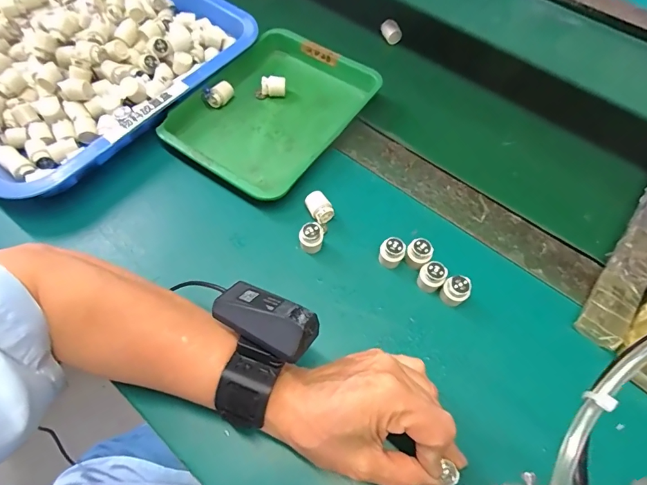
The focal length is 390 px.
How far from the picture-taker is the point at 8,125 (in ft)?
1.315

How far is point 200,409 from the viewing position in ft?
0.941

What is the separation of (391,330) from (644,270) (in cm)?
22.9

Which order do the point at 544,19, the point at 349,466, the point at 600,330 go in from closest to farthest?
the point at 349,466 → the point at 600,330 → the point at 544,19

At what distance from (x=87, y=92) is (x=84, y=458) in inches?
16.10

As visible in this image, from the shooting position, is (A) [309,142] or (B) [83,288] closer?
(B) [83,288]

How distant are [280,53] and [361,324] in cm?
35.5

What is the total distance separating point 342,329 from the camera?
13.13 inches

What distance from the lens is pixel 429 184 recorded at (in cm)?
40.4

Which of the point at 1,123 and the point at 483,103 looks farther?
the point at 483,103

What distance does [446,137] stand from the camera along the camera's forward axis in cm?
44.6

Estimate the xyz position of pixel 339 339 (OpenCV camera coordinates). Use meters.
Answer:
(0.014, 0.082, 0.329)

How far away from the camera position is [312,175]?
402 millimetres

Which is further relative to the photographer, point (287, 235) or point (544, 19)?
point (544, 19)

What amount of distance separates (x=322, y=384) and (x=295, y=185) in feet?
0.684

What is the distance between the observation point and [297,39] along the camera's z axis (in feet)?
1.598

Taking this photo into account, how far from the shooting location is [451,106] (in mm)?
463

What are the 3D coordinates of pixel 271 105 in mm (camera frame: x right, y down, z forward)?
(-60, -159, 450)

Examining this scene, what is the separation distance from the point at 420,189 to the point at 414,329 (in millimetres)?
147

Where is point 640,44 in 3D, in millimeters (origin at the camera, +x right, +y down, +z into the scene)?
(449, -281, 565)

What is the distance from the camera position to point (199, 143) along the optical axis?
41.9cm

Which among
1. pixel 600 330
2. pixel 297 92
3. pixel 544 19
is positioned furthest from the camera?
pixel 544 19

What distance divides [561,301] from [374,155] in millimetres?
225
